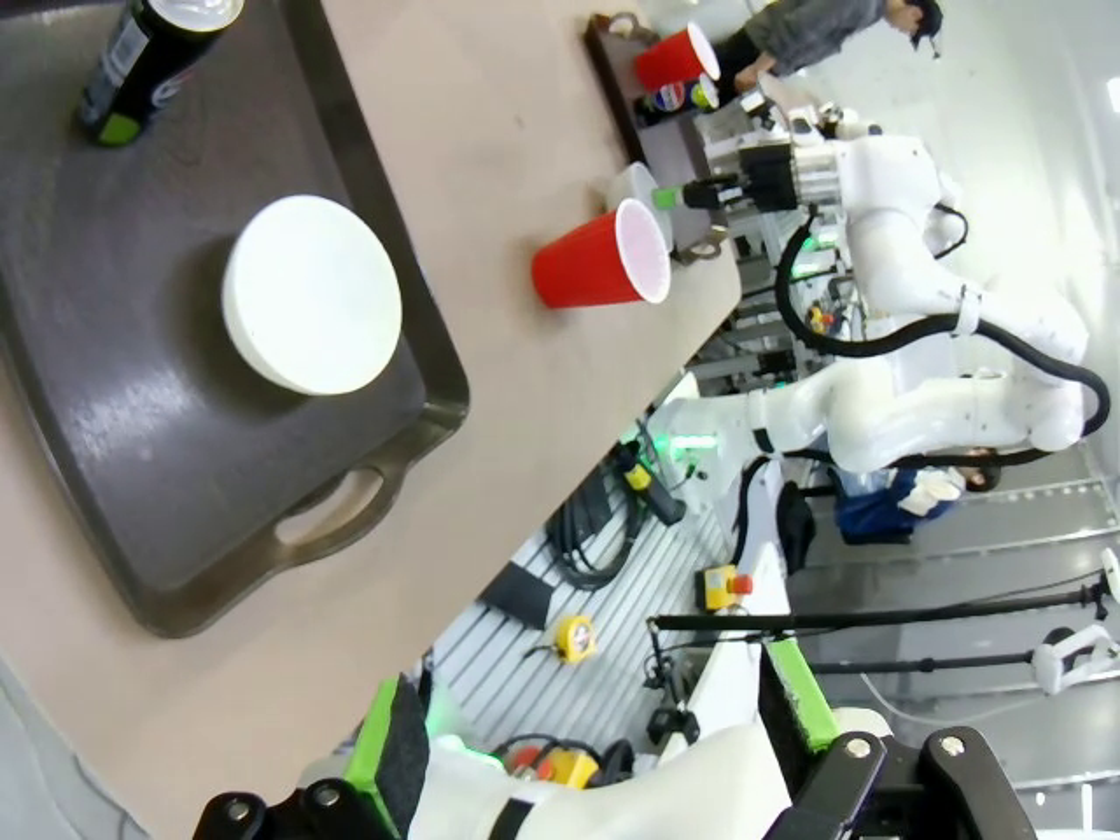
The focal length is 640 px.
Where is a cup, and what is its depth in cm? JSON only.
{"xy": [613, 261], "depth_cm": 53.5}
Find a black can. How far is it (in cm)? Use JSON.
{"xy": [161, 35], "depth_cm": 19.4}
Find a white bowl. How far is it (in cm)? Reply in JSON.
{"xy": [308, 289], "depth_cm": 32.0}
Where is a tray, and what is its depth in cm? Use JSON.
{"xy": [181, 454], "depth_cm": 29.7}
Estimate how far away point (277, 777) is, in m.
0.31
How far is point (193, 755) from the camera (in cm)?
27.0
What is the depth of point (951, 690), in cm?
290.5
